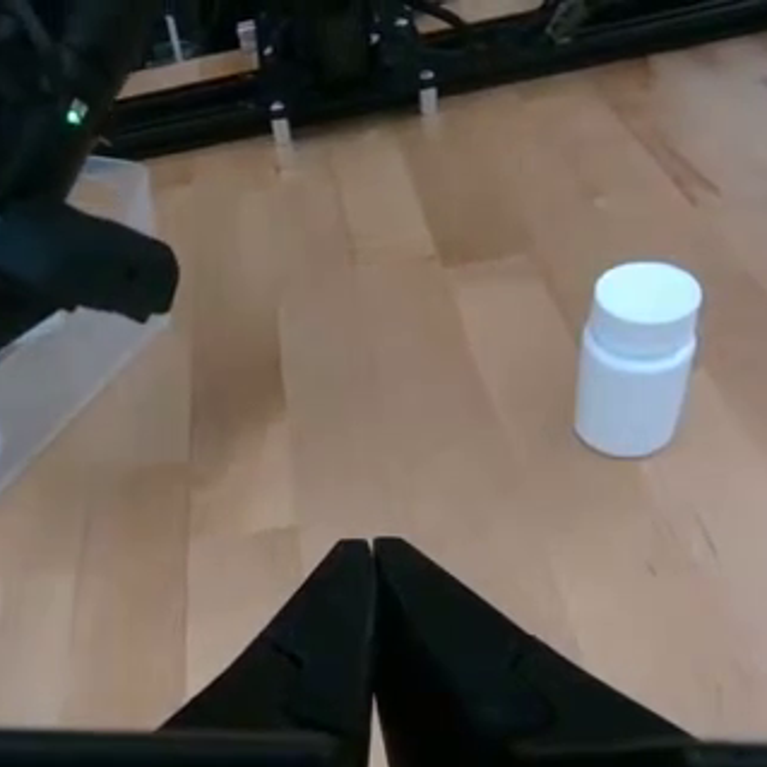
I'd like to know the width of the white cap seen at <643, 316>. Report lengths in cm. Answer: 3.4
